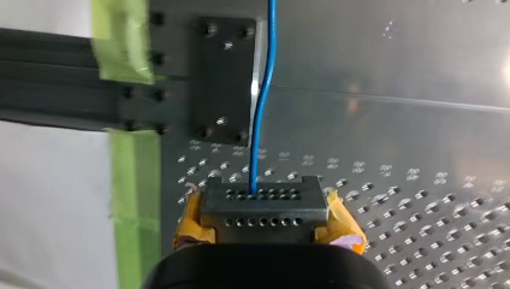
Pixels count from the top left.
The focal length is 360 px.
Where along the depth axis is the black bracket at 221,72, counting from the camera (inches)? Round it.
11 in

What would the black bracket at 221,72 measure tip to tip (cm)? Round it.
10 cm

